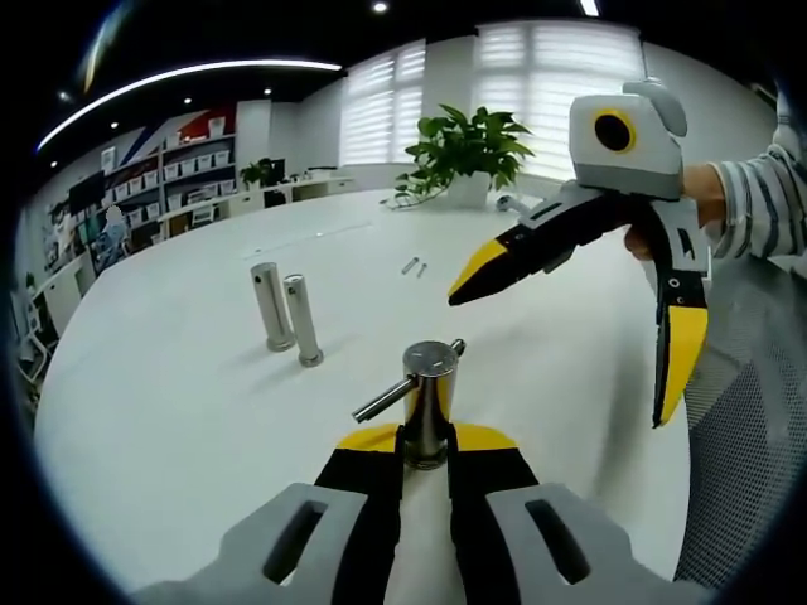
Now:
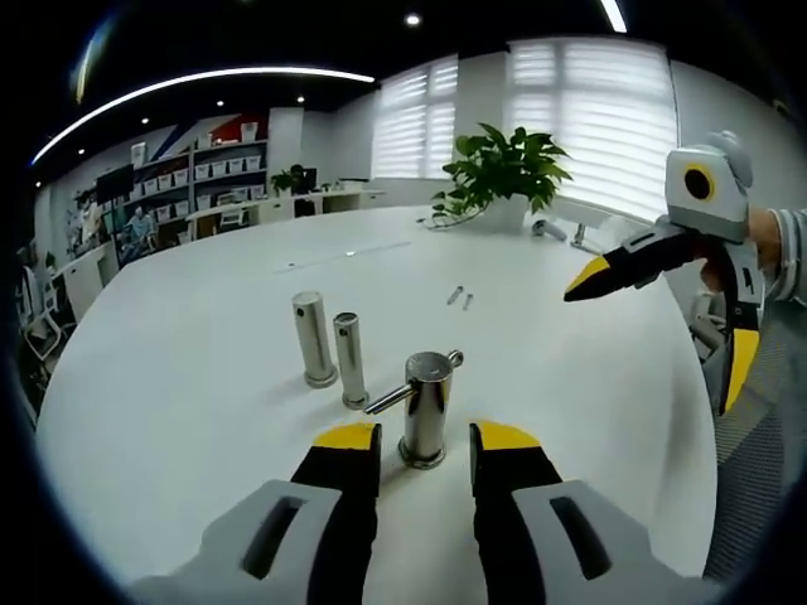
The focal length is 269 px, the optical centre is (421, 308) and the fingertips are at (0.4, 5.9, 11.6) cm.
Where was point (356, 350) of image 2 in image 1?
[305, 305]
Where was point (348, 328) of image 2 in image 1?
[296, 285]
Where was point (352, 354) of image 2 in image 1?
[302, 311]
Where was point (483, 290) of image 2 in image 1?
[439, 261]
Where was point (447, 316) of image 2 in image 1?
[401, 285]
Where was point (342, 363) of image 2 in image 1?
[294, 321]
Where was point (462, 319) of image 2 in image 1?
[416, 287]
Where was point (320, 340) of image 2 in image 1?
[277, 305]
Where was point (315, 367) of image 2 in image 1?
[275, 332]
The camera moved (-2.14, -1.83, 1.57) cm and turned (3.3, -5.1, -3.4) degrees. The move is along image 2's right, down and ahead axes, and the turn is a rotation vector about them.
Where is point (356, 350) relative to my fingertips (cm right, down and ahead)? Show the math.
Match in image 1: (305, 305)
Lens distortion: small
Corrected for the turn = (305, 305) rotated by (-3.3, 5.1, 3.4) degrees = (332, 314)
Parallax in y = 314 - 350 = -36 px
Pixels from centre = 314 - 308 = 6 px
Depth = (focal length × move down - pixels from centre × move ahead) / parallax = (269 × (-1.83) - 6 × 1.57) / (-36) = (-492.27 - 9.42) / (-36) = -501.69 / (-36) = 13.9 cm
Right of the camera = (x - centre x) × depth / focal length = (356 - 421) × 13.9 / 269 = -3.4 cm
Down from the camera = (y - centre y) × depth / focal length = (350 - 308) × 13.9 / 269 = 2.2 cm
Offset = (right, down, depth) - fingertips = (-3.4, 2.2, 13.9) - (0.4, 5.9, 11.6) = (-3.8, -3.7, 2.3) cm
Between the fingers? no
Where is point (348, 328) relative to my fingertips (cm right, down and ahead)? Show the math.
Match in image 1: (296, 285)
Lens distortion: too large to triangulate
Depth ≈ 13.6 cm
Right of the camera = (x - centre x) × depth / focal length = (348 - 421) × 13.6 / 269 = -3.7 cm
Down from the camera = (y - centre y) × depth / focal length = (328 - 308) × 13.6 / 269 = 1.0 cm
Offset = (right, down, depth) - fingertips = (-3.7, 1.0, 13.6) - (0.4, 5.9, 11.6) = (-4.1, -4.9, 2.0) cm
Between the fingers? no
